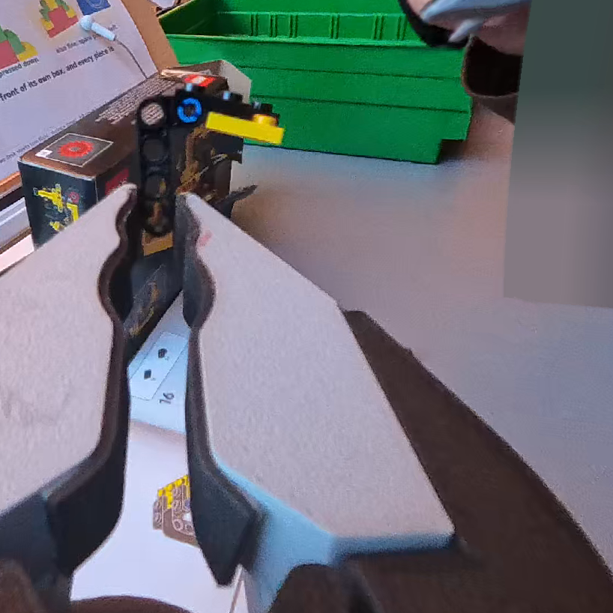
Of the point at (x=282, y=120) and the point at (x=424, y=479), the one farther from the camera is the point at (x=282, y=120).
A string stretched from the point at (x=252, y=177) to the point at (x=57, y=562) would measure 468 mm.
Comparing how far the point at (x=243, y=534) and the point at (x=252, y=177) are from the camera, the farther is the point at (x=252, y=177).
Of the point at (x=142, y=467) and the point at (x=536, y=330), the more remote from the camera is the point at (x=536, y=330).
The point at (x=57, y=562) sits 69 mm from the camera.
